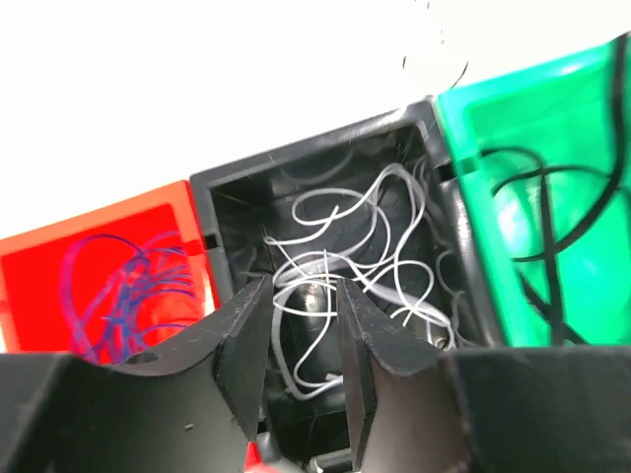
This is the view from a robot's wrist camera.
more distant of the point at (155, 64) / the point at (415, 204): the point at (155, 64)
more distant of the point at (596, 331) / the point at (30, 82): the point at (30, 82)
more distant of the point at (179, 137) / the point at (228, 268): the point at (179, 137)
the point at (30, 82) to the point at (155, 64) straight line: 0.102 meters
